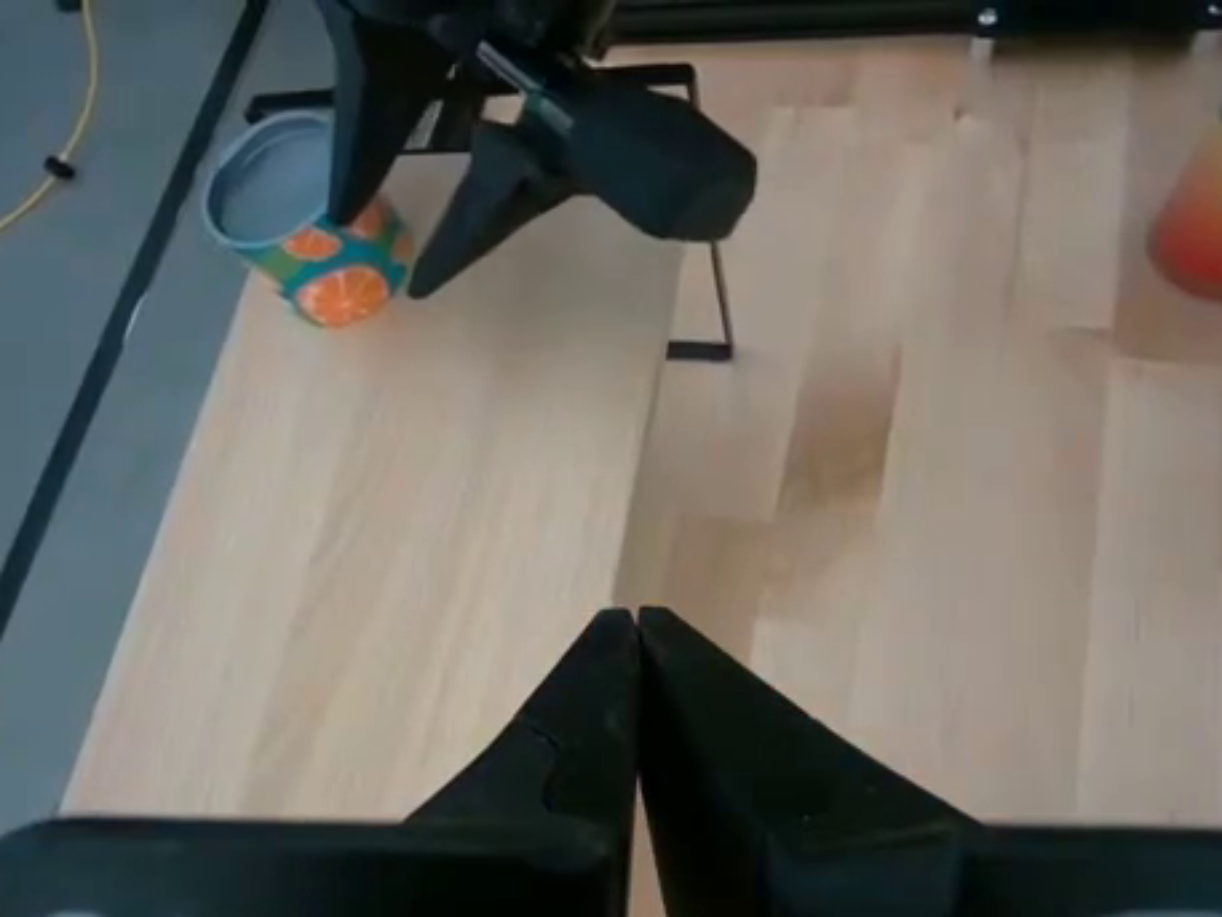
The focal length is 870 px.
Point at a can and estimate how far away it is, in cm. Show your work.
Pixel: (335, 268)
Edge pixels: (235, 141), (391, 296)
Apparent size = √((391 − 235)² + (296 − 141)²) = 220 px
True size ≈ 8.6 cm
Distance = focal length × true size ÷ apparent size = 870 × 8.6 ÷ 220 = 34.0 cm
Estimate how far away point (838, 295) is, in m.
0.467
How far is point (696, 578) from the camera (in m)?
0.434
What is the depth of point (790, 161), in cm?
50.6
